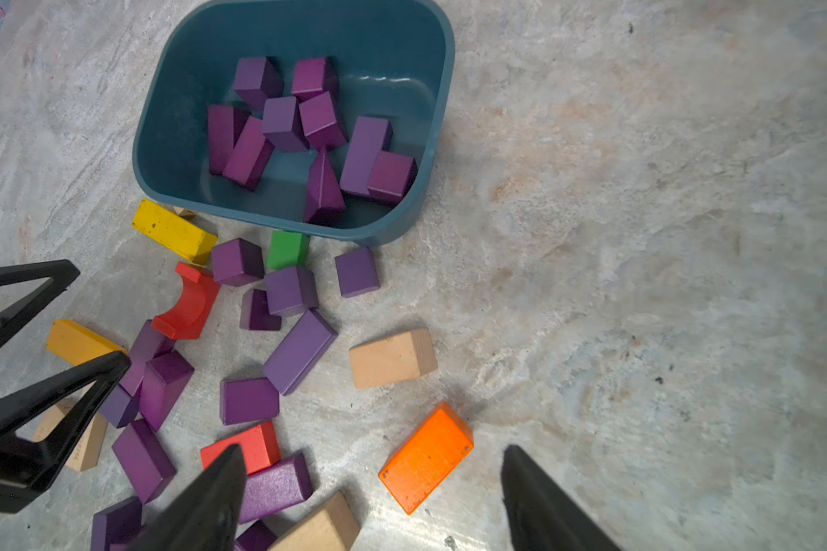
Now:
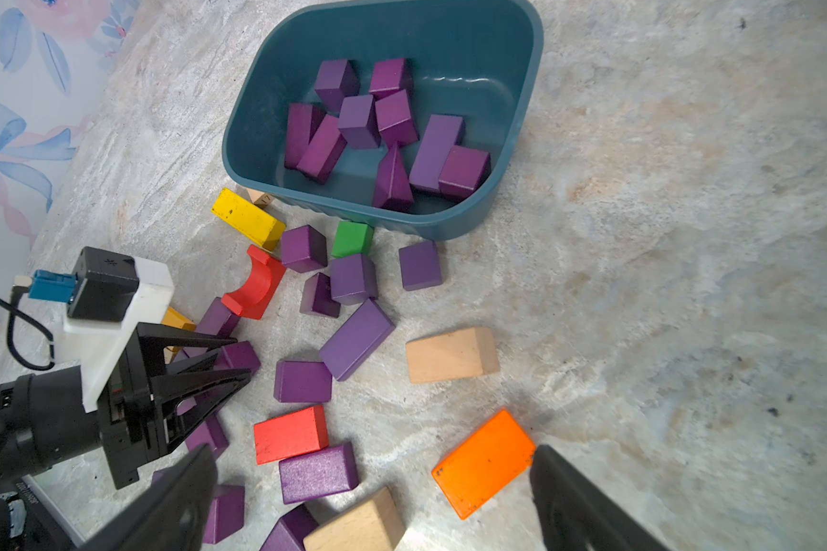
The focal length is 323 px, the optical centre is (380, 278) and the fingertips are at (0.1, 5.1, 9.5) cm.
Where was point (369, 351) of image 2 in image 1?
[313, 361]
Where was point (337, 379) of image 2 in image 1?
[283, 394]
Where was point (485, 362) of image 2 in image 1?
[422, 363]
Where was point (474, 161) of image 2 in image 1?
[400, 168]
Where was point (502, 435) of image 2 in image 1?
[442, 430]
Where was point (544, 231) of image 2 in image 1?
[471, 231]
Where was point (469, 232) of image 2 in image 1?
[402, 236]
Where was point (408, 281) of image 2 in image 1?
[346, 289]
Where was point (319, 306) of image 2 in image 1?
[258, 321]
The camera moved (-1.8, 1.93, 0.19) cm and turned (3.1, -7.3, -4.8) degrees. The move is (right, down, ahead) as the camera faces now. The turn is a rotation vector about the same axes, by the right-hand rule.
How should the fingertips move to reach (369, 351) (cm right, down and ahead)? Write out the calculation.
Match in image 1: (313, 361)
Lens distortion: small
Corrected for the turn = (313, 361) rotated by (-3.1, 7.3, 4.8) degrees = (347, 374)
Shift in y = 374 - 351 = 23 px
Pixels from centre = 374 - 278 = 96 px
Depth = (focal length * move down - pixels from centre * move ahead) / shift = (323 * 1.93 - 96 * 0.19) / 23 = (623.39 - 18.24) / 23 = 605.15 / 23 = 26.3 cm
Right of the camera ≈ -0.9 cm
Down from the camera ≈ 5.5 cm
Offset = (right, down, depth) - fingertips = (-0.9, 5.5, 26.3) - (0.1, 5.1, 9.5) = (-1.0, 0.4, 16.8) cm
Would closing now pinch that exact spot? no
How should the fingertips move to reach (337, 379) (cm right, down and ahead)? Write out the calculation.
Match in image 1: (283, 394)
Lens distortion: small
Corrected for the turn = (283, 394) rotated by (-3.1, 7.3, 4.8) degrees = (315, 403)
Shift in y = 403 - 379 = 24 px
Pixels from centre = 403 - 278 = 125 px
Depth = (focal length * move down - pixels from centre * move ahead) / shift = (323 * 1.93 - 125 * 0.19) / 24 = (623.39 - 23.75) / 24 = 599.64 / 24 = 25.0 cm
Right of the camera ≈ -3.3 cm
Down from the camera ≈ 7.3 cm
Offset = (right, down, depth) - fingertips = (-3.3, 7.3, 25.0) - (0.1, 5.1, 9.5) = (-3.4, 2.2, 15.5) cm
Would closing now pinch that exact spot? no
